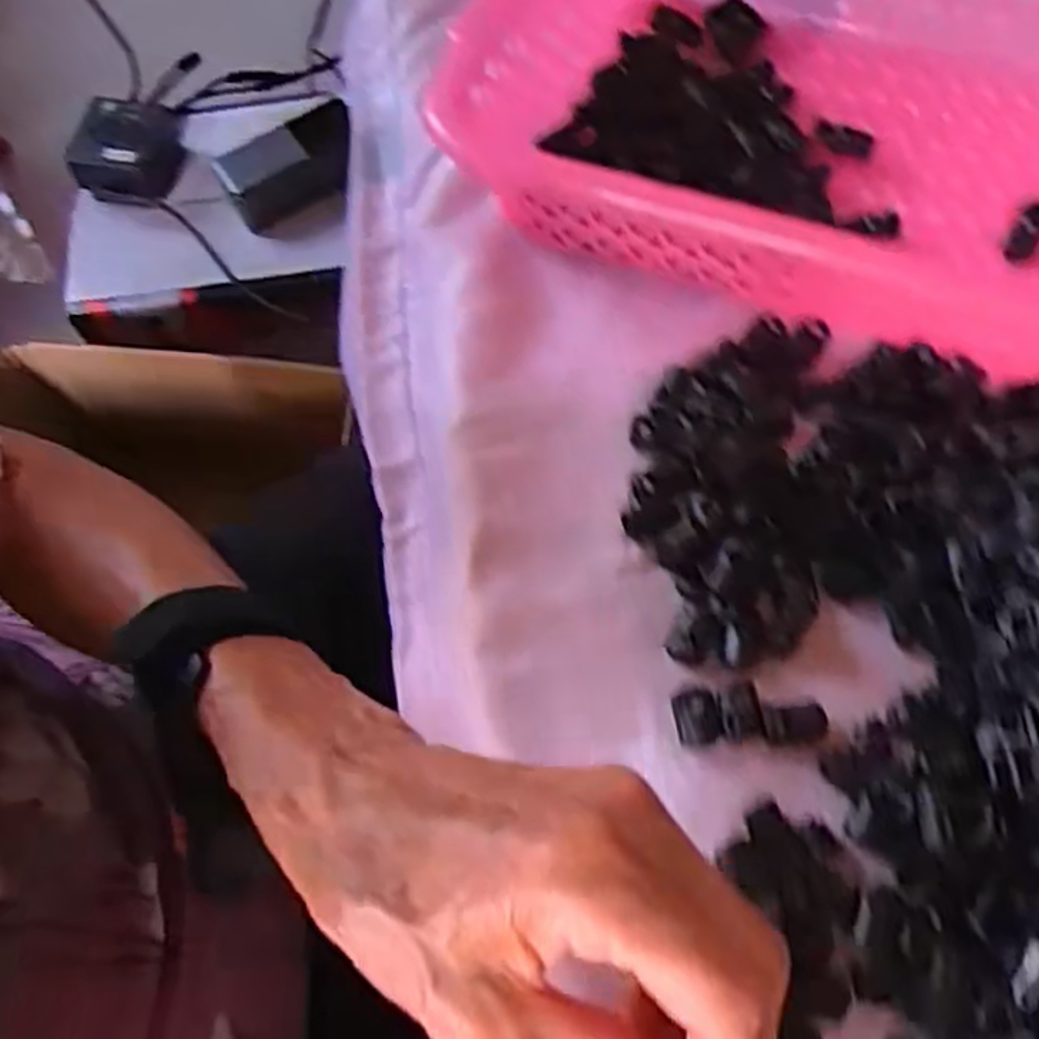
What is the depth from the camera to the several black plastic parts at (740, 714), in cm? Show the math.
Edges: (673, 715), (826, 713)
Actual size across the view ≈ 5.0 cm
Size in pixels = √((826 − 673)² + (715 − 713)²) = 153 px
Focal length ≈ 940 px
Distance = focal length × actual size ÷ size in pixels = 940 × 5.0 ÷ 153 = 30.7 cm
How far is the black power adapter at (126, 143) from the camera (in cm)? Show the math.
Edges: (65, 151), (186, 151)
Actual size across the view ≈ 10.6 cm
Size in pixels = 186 − 65 = 121 px
Distance = focal length × actual size ÷ size in pixels = 940 × 10.6 ÷ 121 = 82.3 cm
